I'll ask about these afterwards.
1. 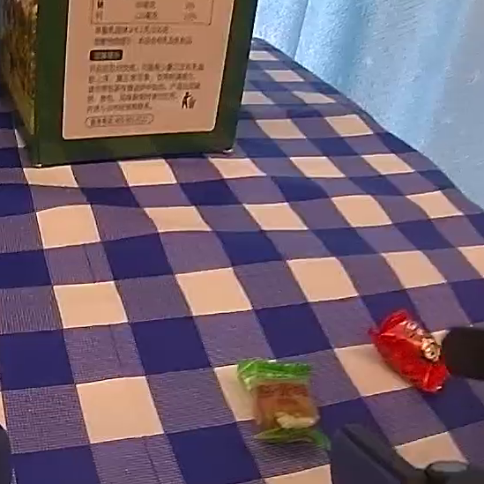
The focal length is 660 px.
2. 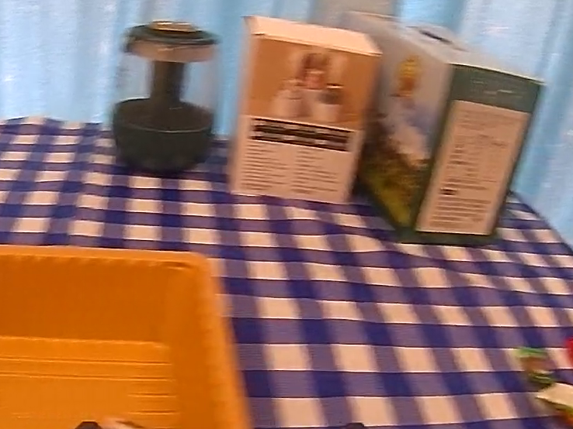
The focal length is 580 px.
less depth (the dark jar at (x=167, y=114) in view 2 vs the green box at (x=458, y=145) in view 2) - The green box
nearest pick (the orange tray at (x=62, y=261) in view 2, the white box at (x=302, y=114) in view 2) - The orange tray
